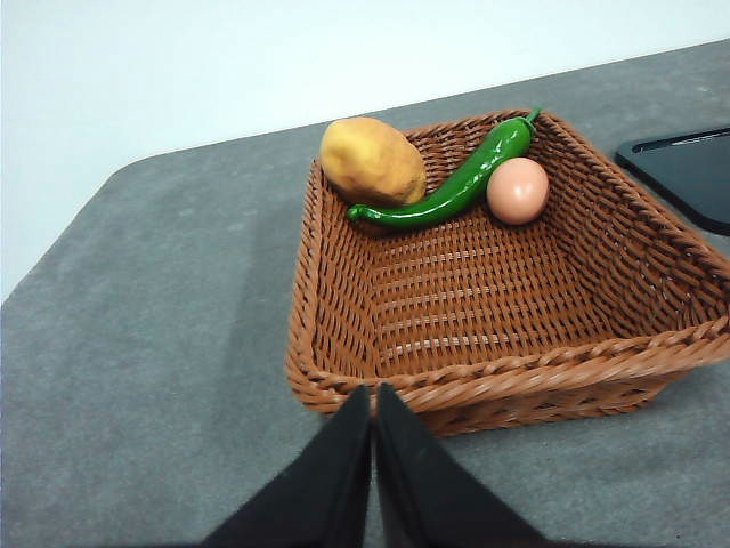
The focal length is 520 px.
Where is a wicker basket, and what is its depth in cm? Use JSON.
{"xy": [568, 314], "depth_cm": 29.4}
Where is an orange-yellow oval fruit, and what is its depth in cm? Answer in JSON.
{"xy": [368, 159], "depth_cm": 35.6}
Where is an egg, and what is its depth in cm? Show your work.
Location: (518, 188)
Edges: (487, 191), (548, 191)
Size in the image = 548 - 487 = 61 px
Physical size ≈ 4.1 cm
Distance = focal length × physical size / size in the image = 520 × 4.1 / 61 = 35.0 cm
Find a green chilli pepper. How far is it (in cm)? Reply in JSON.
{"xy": [508, 139], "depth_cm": 39.3}
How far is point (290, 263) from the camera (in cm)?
41.2
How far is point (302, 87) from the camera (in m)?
0.682
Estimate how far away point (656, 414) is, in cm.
24.3
